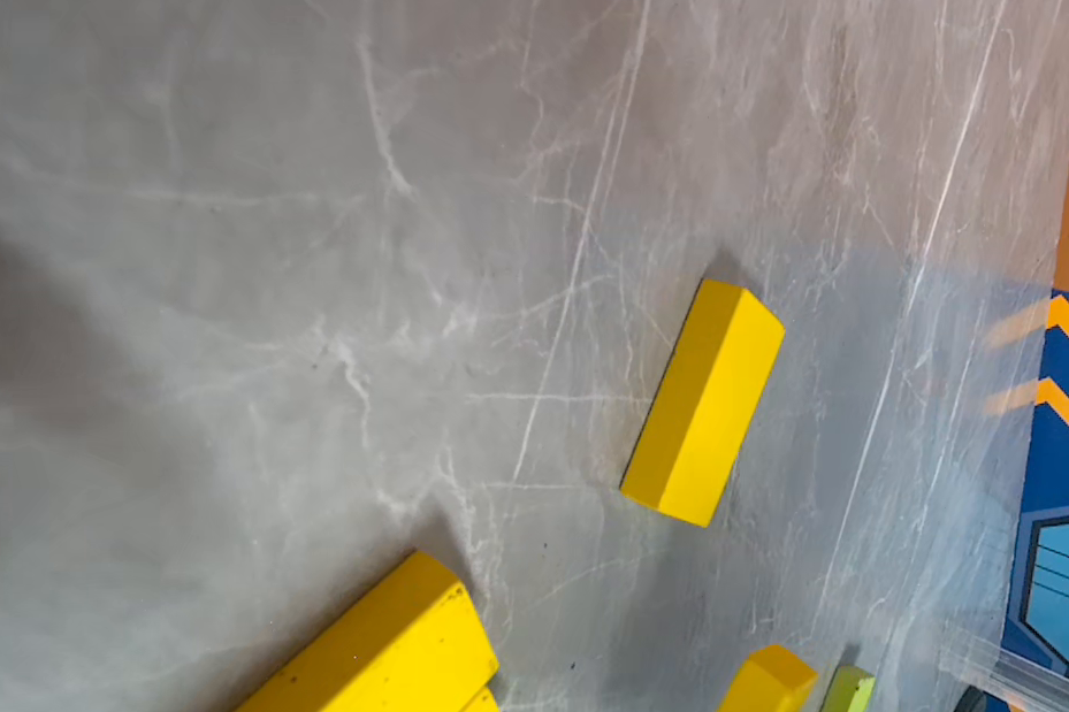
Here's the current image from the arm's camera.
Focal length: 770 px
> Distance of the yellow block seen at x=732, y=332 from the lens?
About 20.5 cm
